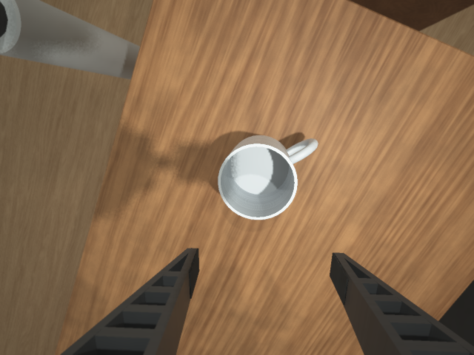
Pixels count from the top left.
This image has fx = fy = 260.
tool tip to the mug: 24.7cm.
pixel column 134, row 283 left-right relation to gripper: Left.
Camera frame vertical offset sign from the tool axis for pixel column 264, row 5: Up.
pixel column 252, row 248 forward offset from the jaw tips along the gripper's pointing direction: 24.9cm.
